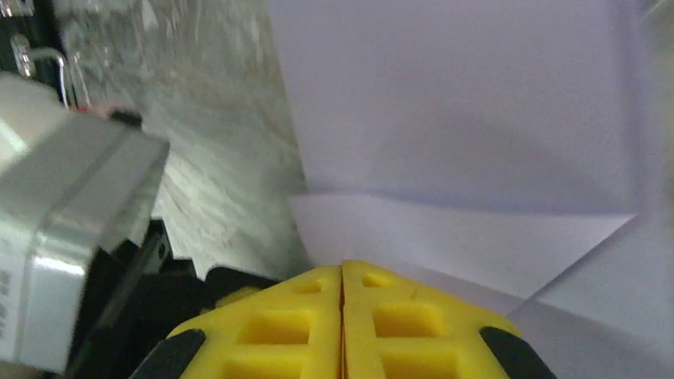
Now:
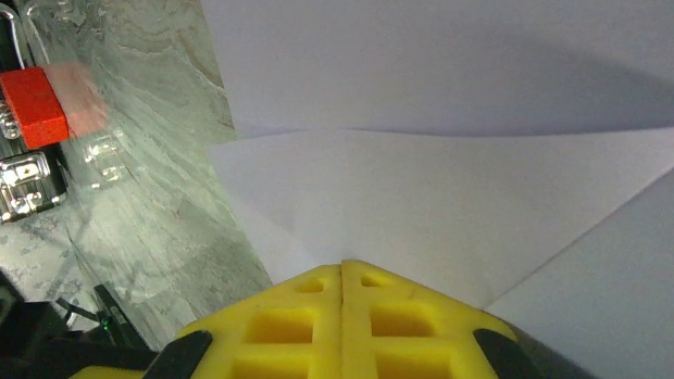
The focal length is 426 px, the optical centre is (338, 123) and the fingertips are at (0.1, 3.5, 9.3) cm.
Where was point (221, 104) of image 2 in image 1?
[290, 159]
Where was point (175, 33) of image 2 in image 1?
[252, 101]
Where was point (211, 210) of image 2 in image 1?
[267, 242]
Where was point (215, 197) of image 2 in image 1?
[273, 231]
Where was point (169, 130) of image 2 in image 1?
[231, 175]
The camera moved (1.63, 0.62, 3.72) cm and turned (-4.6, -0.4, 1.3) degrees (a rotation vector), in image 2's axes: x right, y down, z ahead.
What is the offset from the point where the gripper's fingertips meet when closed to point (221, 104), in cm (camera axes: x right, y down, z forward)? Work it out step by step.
In image 1: (290, 159)
Lens distortion: small
Without the rotation = (290, 159) rotated by (4.6, 0.4, -1.3) degrees = (294, 126)
Parallax in x = 294 - 221 = 73 px
Pixels from centre = 294 - 338 = -44 px
Depth = (focal length * move right - pixels from centre * move ahead) / parallax = (426 * 1.63 - (-44) * 3.72) / 73 = (694.38 - (-163.68)) / 73 = 858.06 / 73 = 11.8 cm
Right of the camera = (x - centre x) * depth / focal length = (221 - 338) * 11.8 / 426 = -3.2 cm
Down from the camera = (y - centre y) * depth / focal length = (104 - 123) * 11.8 / 426 = -0.5 cm
Offset = (right, down, depth) - fingertips = (-3.2, -0.5, 11.8) - (0.1, 3.5, 9.3) = (-3.3, -4.0, 2.5) cm
Is that point where the fingertips would close? no
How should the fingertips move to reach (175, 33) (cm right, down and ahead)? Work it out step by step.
In image 1: (252, 101)
Lens distortion: small
Without the rotation = (252, 101) rotated by (4.6, 0.4, -1.3) degrees = (254, 68)
Parallax in x = 254 - 175 = 79 px
Pixels from centre = 254 - 338 = -84 px
Depth = (focal length * move right - pixels from centre * move ahead) / parallax = (426 * 1.63 - (-84) * 3.72) / 79 = (694.38 - (-312.48)) / 79 = 1006.86 / 79 = 12.7 cm
Right of the camera = (x - centre x) * depth / focal length = (175 - 338) * 12.7 / 426 = -4.9 cm
Down from the camera = (y - centre y) * depth / focal length = (33 - 123) * 12.7 / 426 = -2.7 cm
Offset = (right, down, depth) - fingertips = (-4.9, -2.7, 12.7) - (0.1, 3.5, 9.3) = (-5.0, -6.2, 3.4) cm
Is that point where the fingertips would close? no
